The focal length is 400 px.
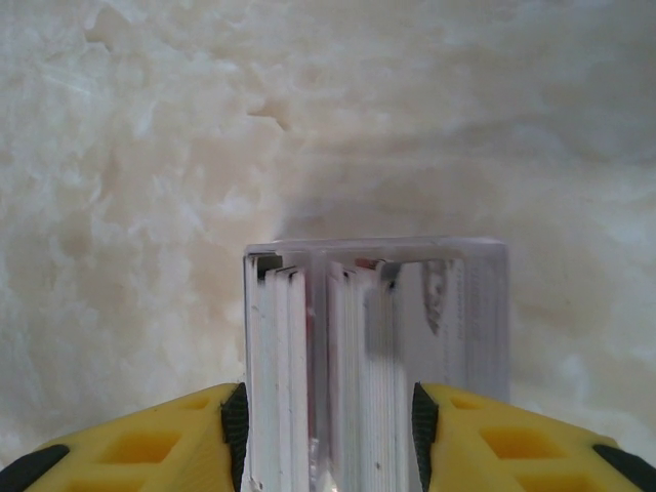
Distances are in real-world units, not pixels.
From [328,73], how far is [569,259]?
138 millimetres

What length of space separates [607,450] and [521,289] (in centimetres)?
10.9

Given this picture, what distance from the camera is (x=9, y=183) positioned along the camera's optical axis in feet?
1.06

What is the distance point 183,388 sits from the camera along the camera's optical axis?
243 mm

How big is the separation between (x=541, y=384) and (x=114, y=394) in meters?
0.26

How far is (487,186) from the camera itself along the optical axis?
6.63 inches

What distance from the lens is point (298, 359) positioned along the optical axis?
0.448 feet

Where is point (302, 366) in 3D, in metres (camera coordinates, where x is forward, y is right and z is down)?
(0.136, -0.009, 0.039)

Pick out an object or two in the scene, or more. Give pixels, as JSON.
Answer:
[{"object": "credit cards", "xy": [374, 350]}]

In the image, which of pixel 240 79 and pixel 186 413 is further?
pixel 240 79

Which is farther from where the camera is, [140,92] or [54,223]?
[54,223]

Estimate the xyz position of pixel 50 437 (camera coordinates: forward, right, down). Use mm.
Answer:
(302, -210, 141)

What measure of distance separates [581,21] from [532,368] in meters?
0.14

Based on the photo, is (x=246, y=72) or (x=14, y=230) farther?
(x=14, y=230)

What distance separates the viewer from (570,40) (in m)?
0.15

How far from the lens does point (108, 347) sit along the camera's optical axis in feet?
0.89

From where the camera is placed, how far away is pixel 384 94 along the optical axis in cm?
18.7

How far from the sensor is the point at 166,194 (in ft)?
0.81
